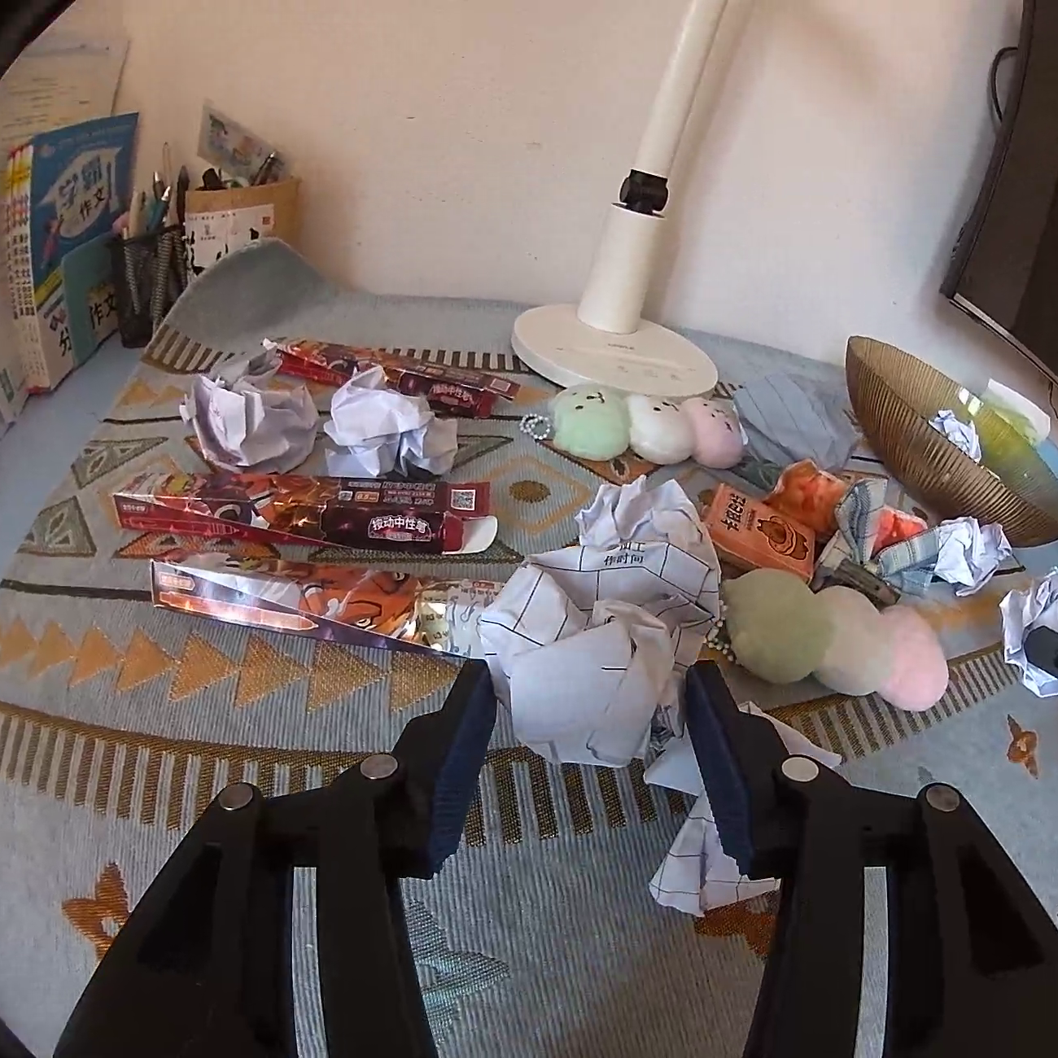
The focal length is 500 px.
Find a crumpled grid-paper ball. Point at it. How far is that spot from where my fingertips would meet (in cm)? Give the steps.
Where the fingertips would meet: pixel (585, 674), depth ≈ 13.1 cm
Crumpled grid-paper ball: pixel (592, 652), depth ≈ 10.5 cm
Forward = object depth − fingertip depth = 10.5 − 13.1 = -2.6 cm
Right of the fingertips ≈ 0.2 cm
Down from the fingertips ≈ -1.2 cm
Total distance = √(forward² + right² + down²) = √((-2.6)² + 0.2² + (-1.2)²) = 2.9 cm
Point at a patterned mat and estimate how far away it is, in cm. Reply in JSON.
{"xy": [185, 733], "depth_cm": 11.3}
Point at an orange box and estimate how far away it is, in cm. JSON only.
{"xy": [759, 534], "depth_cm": 21.8}
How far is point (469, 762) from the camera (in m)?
0.09
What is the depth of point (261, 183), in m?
0.23
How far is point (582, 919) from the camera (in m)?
0.11
